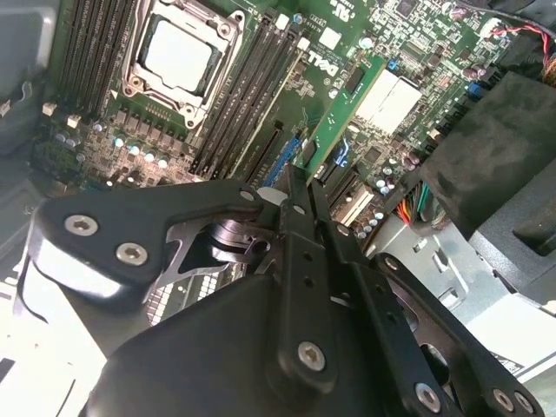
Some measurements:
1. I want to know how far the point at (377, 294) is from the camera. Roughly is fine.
The distance between the lens and the point at (377, 294) is 9 cm.
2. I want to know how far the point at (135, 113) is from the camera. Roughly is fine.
The distance between the lens and the point at (135, 113) is 30 cm.
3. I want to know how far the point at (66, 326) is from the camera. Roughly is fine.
The distance between the lens and the point at (66, 326) is 7 cm.
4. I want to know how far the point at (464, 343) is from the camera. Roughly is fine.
The distance between the lens and the point at (464, 343) is 10 cm.
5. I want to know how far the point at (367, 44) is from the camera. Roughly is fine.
The distance between the lens and the point at (367, 44) is 26 cm.
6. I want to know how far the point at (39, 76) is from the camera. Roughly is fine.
The distance between the lens and the point at (39, 76) is 28 cm.
